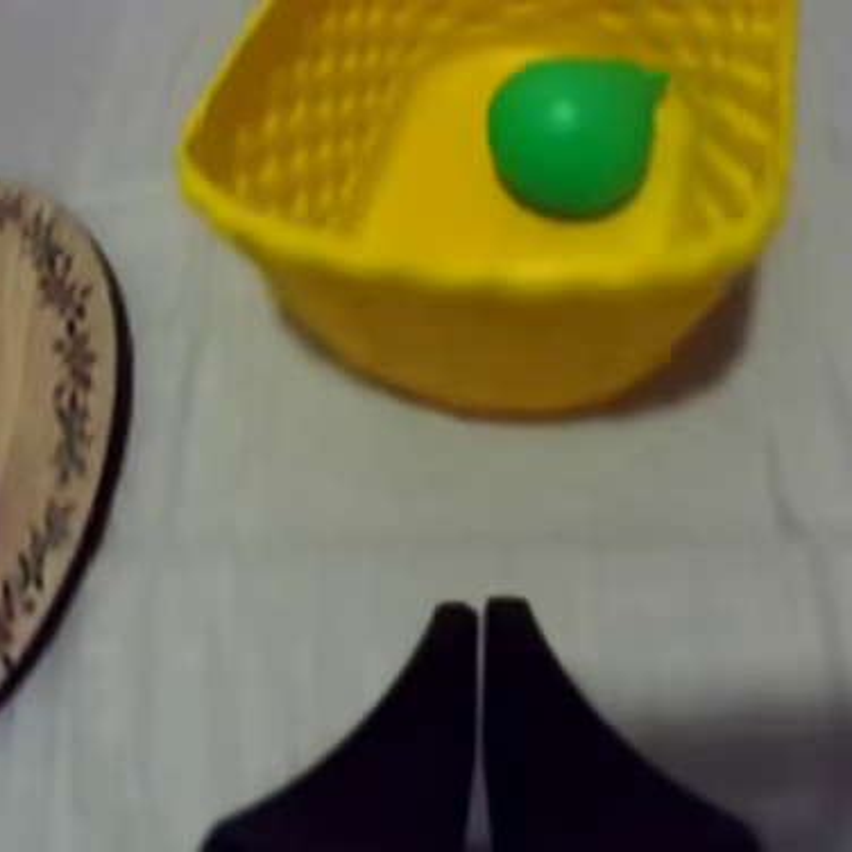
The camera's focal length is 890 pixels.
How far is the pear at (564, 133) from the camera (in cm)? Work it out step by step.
Actual span ≈ 6.4 cm
Opposite edges: (490, 117), (649, 152)
Span in pixels = √((649 - 490)² + (152 - 117)²) = 163 px
Depth = focal length · actual span / span in pixels = 890 · 6.4 / 163 = 34.9 cm
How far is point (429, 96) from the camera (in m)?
0.382
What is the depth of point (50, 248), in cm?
35.2
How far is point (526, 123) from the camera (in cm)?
32.3
